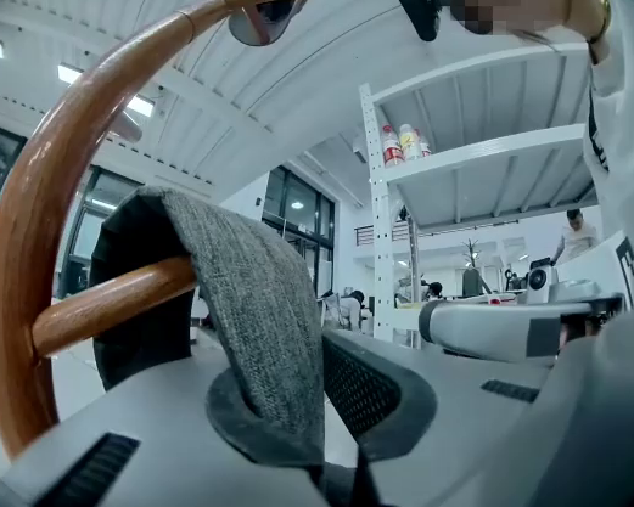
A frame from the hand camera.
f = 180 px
Seen from the camera, the strap at column 254, row 310 lies at a depth of 0.07 m.
The distance between the camera and point column 149, row 170 comes out to 2.27 m.
The distance from the camera to point column 220, row 116 is 1.50 m.
Measured in 3D, the distance from point column 149, row 170 to the strap at column 254, row 310 is 3.83 m.
From point column 297, row 147 to point column 220, row 116 it is 0.96 m.
The image puts point column 290, row 167 at a depth of 4.88 m.
In terms of distance to the camera, between point column 236, row 293 and point column 281, row 210 the larger belongs to point column 281, row 210.
